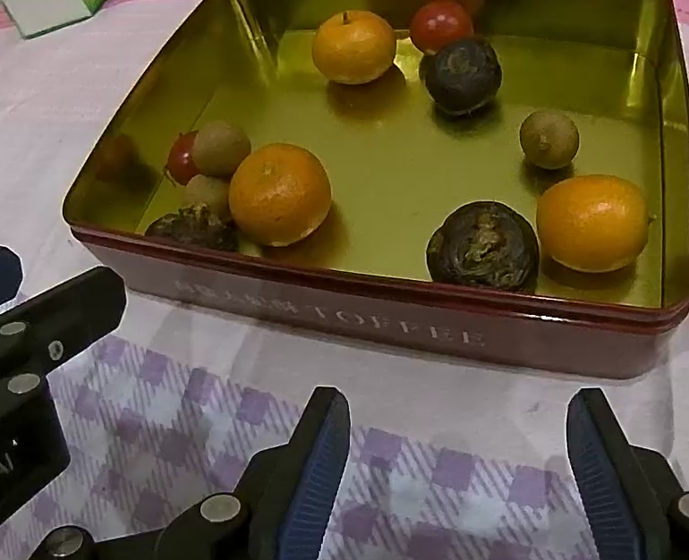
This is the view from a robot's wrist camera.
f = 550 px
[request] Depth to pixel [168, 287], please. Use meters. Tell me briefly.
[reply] Somewhere near 0.219 m.
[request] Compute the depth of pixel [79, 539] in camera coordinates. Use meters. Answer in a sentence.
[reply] It's roughly 0.075 m from the lens.
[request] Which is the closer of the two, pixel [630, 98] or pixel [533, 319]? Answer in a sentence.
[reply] That would be pixel [533, 319].
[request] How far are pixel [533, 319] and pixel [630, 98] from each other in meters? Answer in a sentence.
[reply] I get 0.150 m.
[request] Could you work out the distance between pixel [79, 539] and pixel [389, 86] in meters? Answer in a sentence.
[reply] I get 0.243 m.
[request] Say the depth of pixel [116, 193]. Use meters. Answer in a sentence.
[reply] That's 0.241 m.
